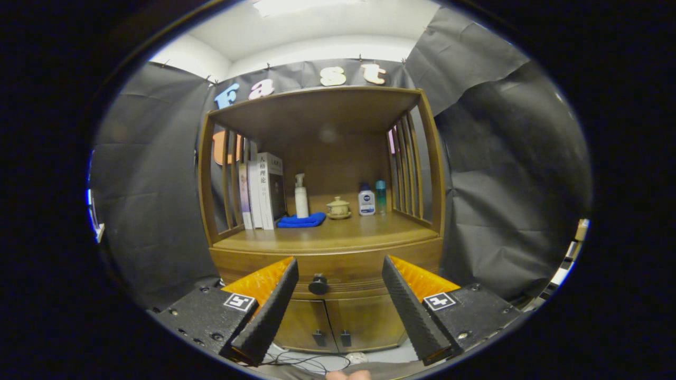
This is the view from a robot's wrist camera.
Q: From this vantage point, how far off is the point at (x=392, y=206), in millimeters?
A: Close to 640 mm.
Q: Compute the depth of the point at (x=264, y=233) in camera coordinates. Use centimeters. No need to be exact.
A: Its depth is about 45 cm.
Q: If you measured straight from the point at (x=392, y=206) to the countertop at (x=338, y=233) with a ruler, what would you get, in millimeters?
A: It comes to 299 mm.
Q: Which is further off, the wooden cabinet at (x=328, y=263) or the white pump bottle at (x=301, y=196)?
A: I'd go with the white pump bottle.
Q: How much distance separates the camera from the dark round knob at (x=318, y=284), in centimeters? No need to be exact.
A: The depth is 26 cm.
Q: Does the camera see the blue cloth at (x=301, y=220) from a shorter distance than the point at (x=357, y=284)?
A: no
